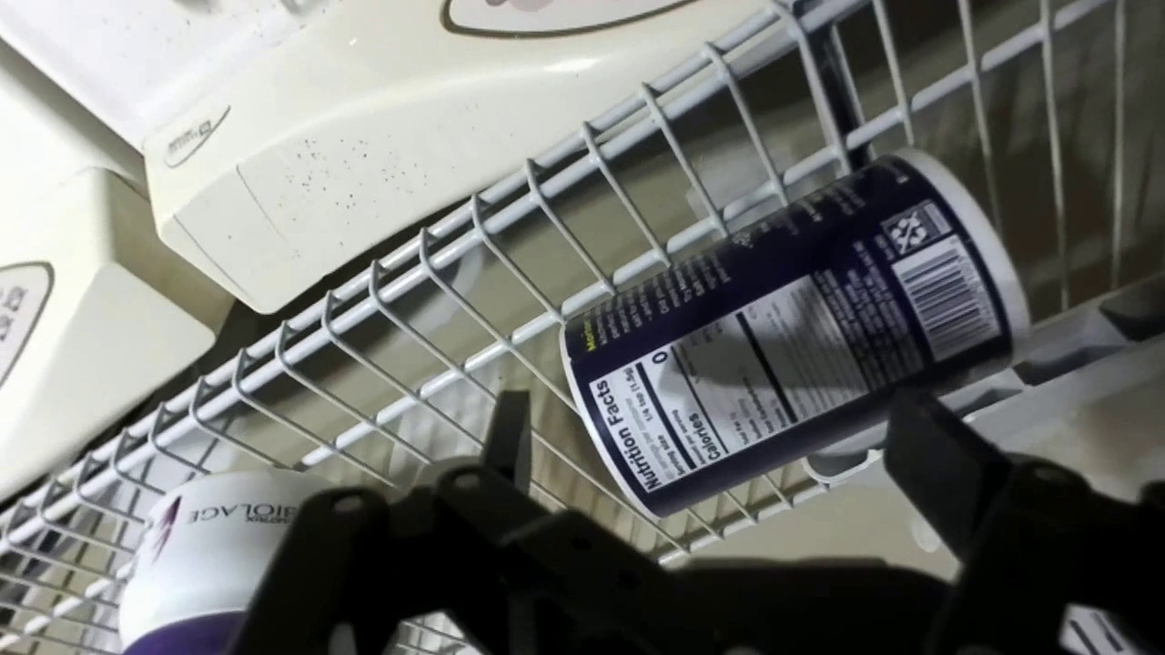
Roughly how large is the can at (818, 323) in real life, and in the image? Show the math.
True size ≈ 13.6 cm
Endpoints: (592, 437), (996, 235)
Size in the image = √((996 - 592)² + (437 - 235)²) = 452 px
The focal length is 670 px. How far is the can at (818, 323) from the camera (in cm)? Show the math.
Distance from the camera = focal length · true size / size in the image = 670 · 13.6 / 452 = 20.2 cm
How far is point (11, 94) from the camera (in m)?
0.456
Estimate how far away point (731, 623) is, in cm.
7.5
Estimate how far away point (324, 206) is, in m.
0.480
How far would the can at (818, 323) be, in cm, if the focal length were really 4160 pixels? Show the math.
Distance from the camera = focal length · true size / size in the image = 4160 · 13.6 / 452 = 125.2 cm
